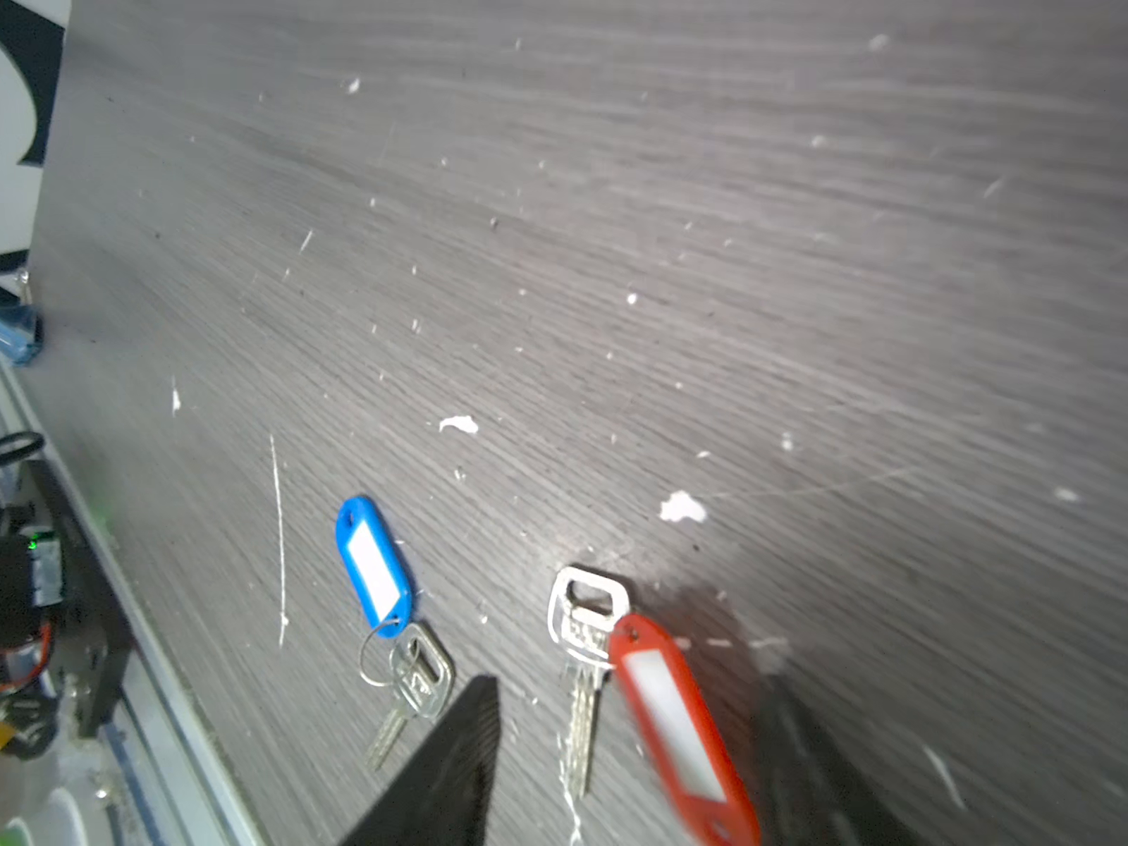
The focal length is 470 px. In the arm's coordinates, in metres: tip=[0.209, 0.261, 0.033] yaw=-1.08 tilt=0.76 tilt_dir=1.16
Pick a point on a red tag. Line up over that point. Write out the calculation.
Red tag: pixel (677, 724)
Going straight down, the gripper lands at: (652, 674)
Error right in the image ≈ 0.005 m
Error up in the image ≈ -0.010 m
Image right, in the arm's axes = (cos(yaw), sin(yaw)) = (cos(-1.08), sin(-1.08)) = (0.471, -0.882)
Image up, in the arm's axes = (-sin(yaw), cos(yaw)) = (0.882, 0.471)
Move = error right × image right + error up × image up = 0.005 × (0.471, -0.882) + (-0.010) × (0.882, 0.471) = (-0.006, -0.009) m
Target = tip + move = (0.209, 0.261) + (-0.006, -0.009) = (0.203, 0.252) m
Length of the move = √((-0.006)² + (-0.009)²) = 0.011 m
Lined up to begin with (within 0.02 m)? 0.011 < 0.02, so yes
